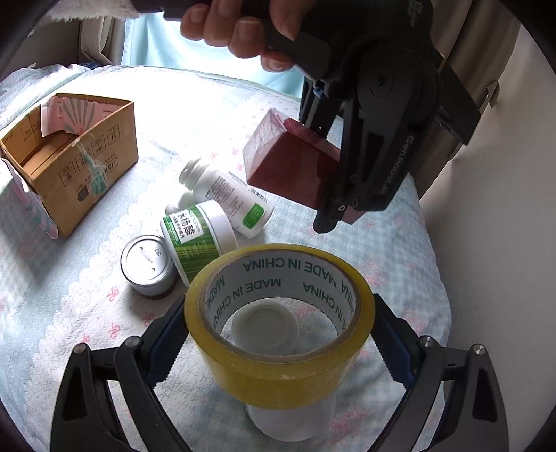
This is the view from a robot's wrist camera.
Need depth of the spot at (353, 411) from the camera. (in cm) 15.3
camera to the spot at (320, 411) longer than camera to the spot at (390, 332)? Yes
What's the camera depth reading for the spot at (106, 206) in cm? 20.9
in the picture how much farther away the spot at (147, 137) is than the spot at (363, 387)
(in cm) 11.7
